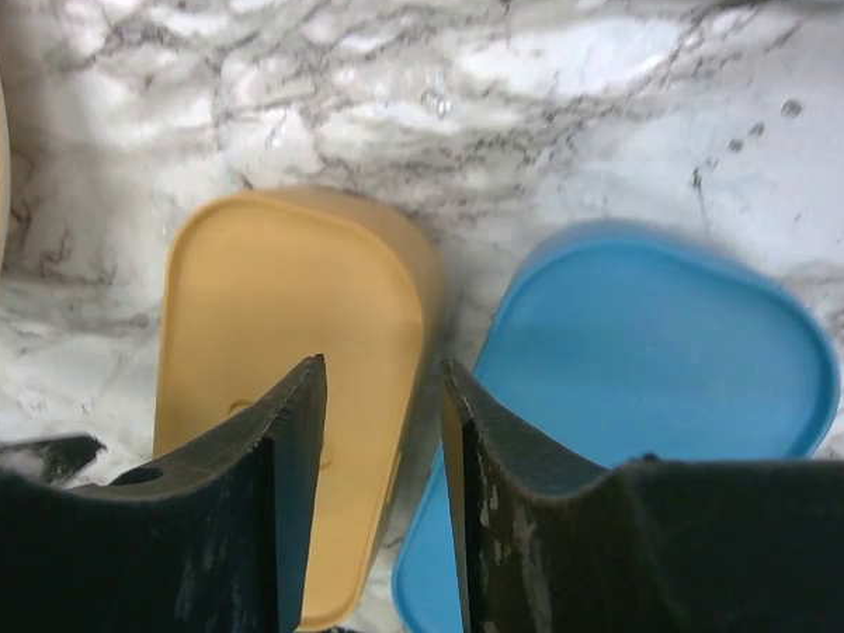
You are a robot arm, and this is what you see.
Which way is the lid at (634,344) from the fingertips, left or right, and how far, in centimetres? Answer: Right 7.8 cm.
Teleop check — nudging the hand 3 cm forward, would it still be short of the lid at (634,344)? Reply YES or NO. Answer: NO.
